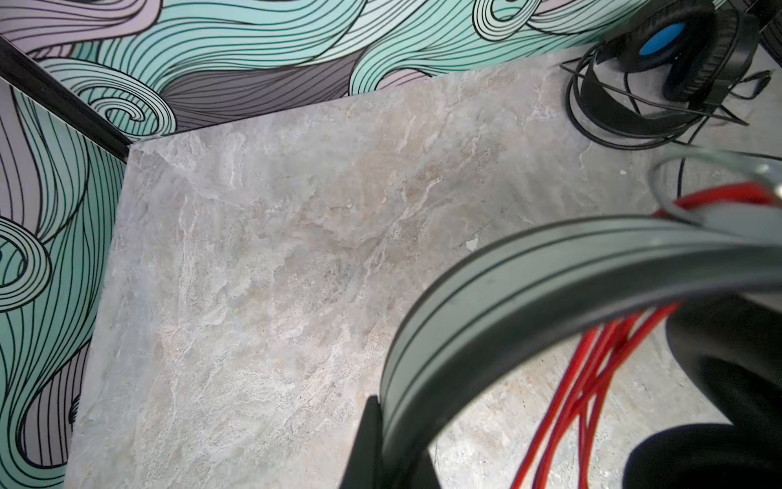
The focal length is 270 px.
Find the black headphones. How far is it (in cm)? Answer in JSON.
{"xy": [677, 33], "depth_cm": 40.9}
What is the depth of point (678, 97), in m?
0.416
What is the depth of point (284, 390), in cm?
34.5
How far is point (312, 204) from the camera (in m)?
0.433
